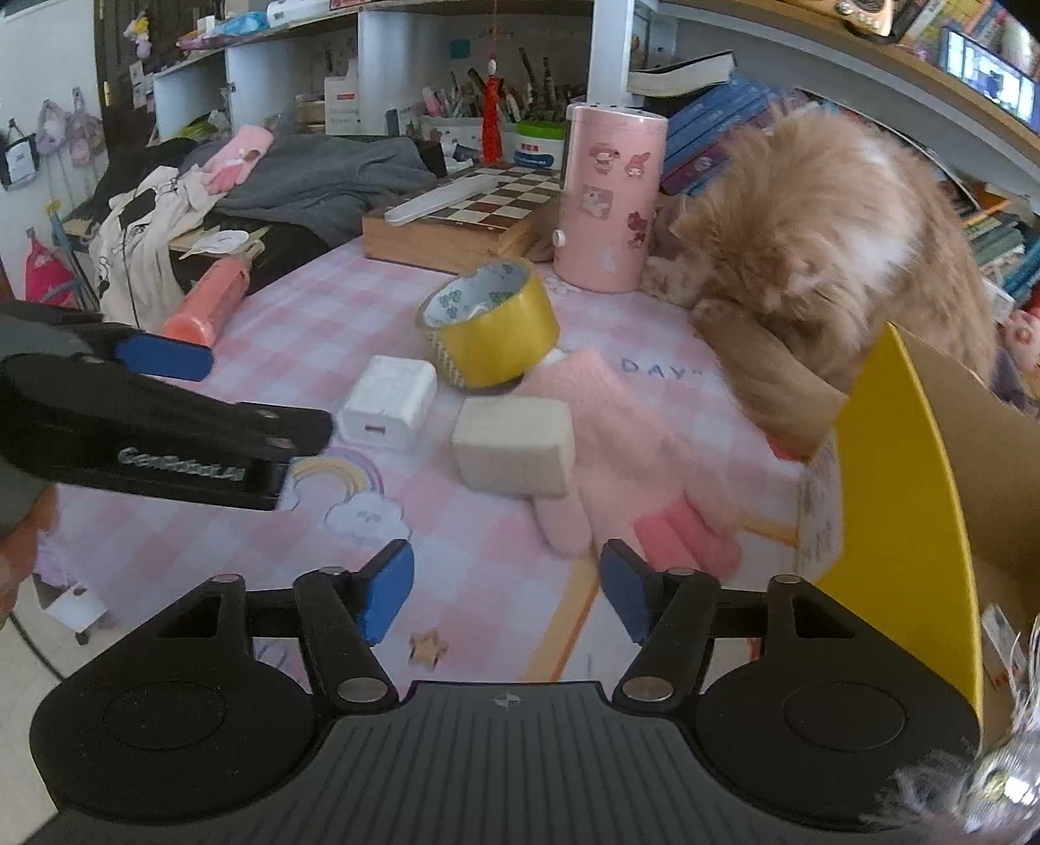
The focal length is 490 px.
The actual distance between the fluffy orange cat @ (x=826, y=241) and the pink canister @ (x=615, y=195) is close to seven inches.
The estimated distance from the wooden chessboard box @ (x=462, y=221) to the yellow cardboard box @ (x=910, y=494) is fifteen inches.
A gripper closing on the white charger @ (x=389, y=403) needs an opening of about two inches.
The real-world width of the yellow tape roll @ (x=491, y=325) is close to three inches.
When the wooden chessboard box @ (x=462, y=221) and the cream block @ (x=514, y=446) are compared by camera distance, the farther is the wooden chessboard box.
